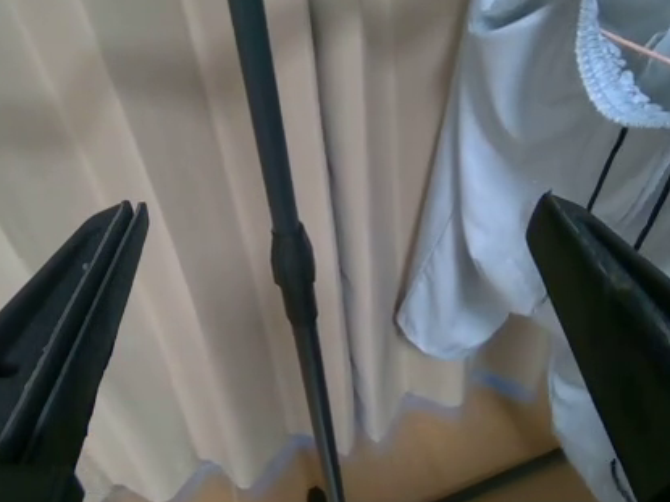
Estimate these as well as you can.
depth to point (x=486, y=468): 1107mm
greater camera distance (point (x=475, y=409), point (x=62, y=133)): Point (x=475, y=409)
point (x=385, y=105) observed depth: 642mm
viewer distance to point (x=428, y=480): 1092mm
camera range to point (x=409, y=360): 1021mm
